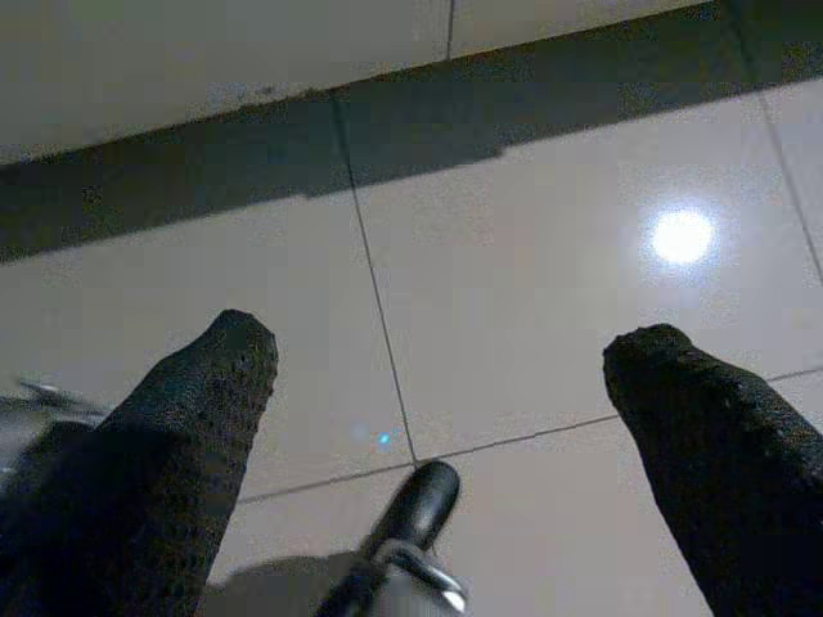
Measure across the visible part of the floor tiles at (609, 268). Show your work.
Actual size ≈ 56.7 cm
Edges: (387, 321), (800, 224)
Size in pixels = √((800 − 387)² + (321 − 224)²) = 424 px
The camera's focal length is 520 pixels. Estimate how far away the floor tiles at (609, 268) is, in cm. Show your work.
Distance = focal length × actual size / size in pixels = 520 × 56.7 / 424 = 69.5 cm
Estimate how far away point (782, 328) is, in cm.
66.4
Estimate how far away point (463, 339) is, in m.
0.658
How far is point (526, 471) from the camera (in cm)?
62.6
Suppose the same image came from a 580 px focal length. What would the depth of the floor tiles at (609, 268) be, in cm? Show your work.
Distance = focal length × actual size / size in pixels = 580 × 56.7 / 424 = 77.6 cm
